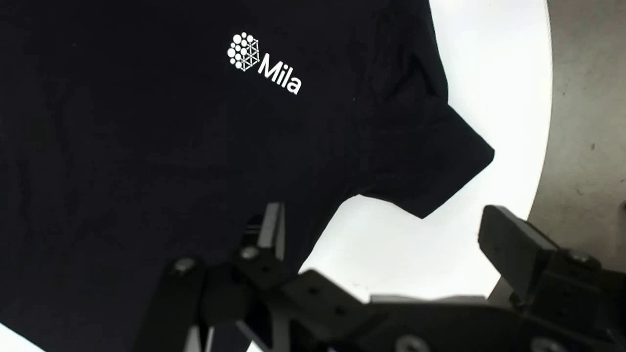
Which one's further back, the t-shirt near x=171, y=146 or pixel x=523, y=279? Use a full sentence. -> Between the t-shirt near x=171, y=146 and pixel x=523, y=279, the one lying at greater depth is the t-shirt near x=171, y=146.
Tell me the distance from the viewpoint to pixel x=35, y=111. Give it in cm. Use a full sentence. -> Pixel x=35, y=111 sits 43.8 cm from the camera.
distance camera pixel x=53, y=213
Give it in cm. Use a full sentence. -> In camera coordinates, pixel x=53, y=213 has a depth of 46.8 cm.
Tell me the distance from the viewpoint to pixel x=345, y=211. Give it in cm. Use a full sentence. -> Pixel x=345, y=211 has a depth from the camera of 41.2 cm.
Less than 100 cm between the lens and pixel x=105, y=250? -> Yep.
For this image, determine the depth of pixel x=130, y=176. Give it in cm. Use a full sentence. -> The depth of pixel x=130, y=176 is 42.8 cm.
